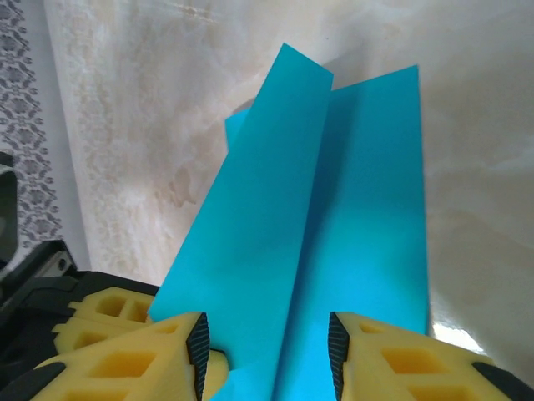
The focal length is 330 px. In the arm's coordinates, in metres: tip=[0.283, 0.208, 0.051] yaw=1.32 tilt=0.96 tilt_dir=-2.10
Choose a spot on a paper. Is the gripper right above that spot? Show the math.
Paper: pixel (232, 271)
Where the gripper would land: (359, 288)
Gap right in the image: about -0.025 m
Gap up in the image: about 0.007 m
Image right, in the arm's axes = (cos(yaw), sin(yaw)) = (cos(1.32), sin(1.32)) = (0.248, 0.969)
Image up, in the arm's axes = (-sin(yaw), cos(yaw)) = (-0.969, 0.248)
Move = gap right * image right + gap up * image up = -0.025 * (0.248, 0.969) + 0.007 * (-0.969, 0.248) = (-0.013, -0.022) m
Goal = tip + move = (0.283, 0.208) + (-0.013, -0.022) = (0.270, 0.186) m
Length of the move = sqrt((-0.013)^2 + (-0.022)^2) = 0.026 m
Lined up (within 0.02 m)? 0.026 >= 0.02, so no
